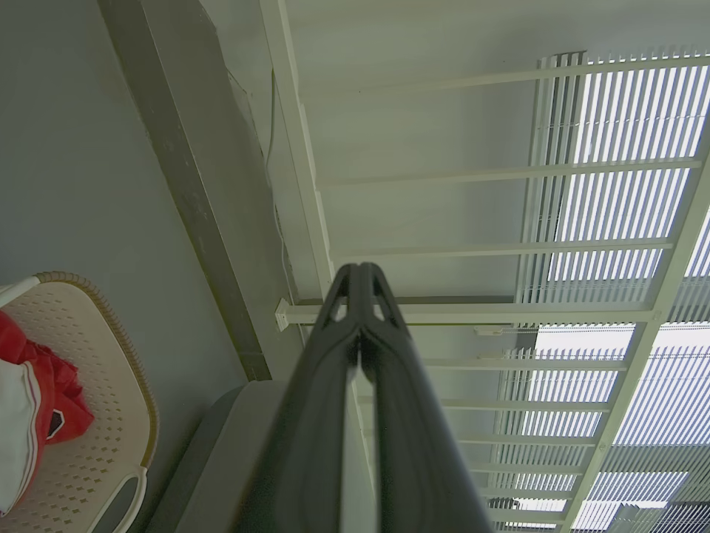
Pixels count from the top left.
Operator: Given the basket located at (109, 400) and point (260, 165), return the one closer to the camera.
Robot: the basket located at (109, 400)
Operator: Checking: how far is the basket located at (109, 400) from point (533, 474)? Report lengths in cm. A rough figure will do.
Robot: 148 centimetres
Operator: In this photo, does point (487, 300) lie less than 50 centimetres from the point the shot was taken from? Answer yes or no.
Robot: no
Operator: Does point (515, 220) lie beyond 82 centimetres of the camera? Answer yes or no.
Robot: yes
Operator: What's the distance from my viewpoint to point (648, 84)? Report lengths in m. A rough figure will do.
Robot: 0.74 metres
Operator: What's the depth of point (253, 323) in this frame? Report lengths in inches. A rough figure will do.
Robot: 35 inches
